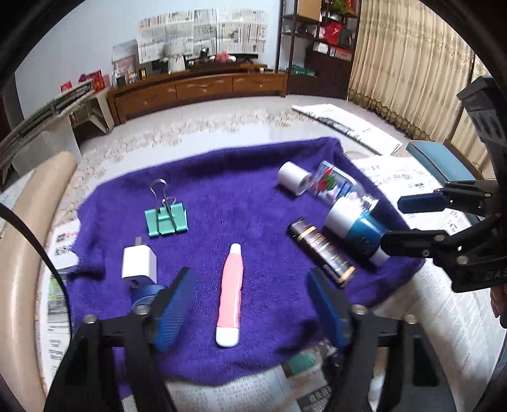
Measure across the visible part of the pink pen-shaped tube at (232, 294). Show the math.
True span ≈ 1.5 cm
Opposite edges: (220, 294), (240, 295)
Span in the image = √((240 - 220)² + (295 - 294)²) = 20 px
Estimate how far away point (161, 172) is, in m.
0.21
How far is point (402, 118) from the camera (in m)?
1.56
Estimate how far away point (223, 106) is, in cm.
156.5
